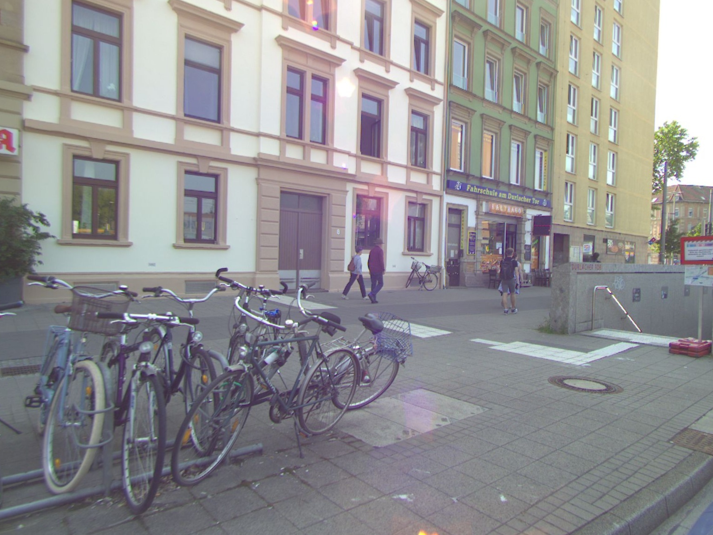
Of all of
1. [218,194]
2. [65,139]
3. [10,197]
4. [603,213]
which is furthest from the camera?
[603,213]

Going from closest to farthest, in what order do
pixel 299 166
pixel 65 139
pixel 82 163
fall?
pixel 65 139 < pixel 82 163 < pixel 299 166

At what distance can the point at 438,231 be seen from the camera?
1915cm

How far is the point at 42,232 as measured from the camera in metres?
10.1

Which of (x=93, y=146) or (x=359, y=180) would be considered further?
(x=359, y=180)

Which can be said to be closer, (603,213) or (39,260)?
(39,260)

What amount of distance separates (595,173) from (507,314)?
21.2 metres

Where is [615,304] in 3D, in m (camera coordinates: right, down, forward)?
(5.60, 0.77, 9.88)

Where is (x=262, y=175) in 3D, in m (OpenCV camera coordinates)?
(-2.77, -2.62, 13.71)

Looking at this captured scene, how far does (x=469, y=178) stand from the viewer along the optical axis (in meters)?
20.2

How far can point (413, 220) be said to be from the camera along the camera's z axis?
740 inches

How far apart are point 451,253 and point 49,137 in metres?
14.8

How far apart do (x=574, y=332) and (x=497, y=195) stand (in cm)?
1378

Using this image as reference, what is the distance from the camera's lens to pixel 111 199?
11.9m

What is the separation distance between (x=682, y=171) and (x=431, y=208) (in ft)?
143

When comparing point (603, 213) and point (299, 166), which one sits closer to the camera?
point (299, 166)

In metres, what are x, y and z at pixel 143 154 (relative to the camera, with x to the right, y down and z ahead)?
(-5.39, -2.74, 11.74)

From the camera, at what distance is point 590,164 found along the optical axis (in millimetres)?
27571

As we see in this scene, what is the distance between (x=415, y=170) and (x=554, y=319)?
34.5ft

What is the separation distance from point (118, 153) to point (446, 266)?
12910 mm

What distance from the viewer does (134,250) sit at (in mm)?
11746

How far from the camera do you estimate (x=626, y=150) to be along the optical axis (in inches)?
1220

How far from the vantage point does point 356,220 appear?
16.3 m
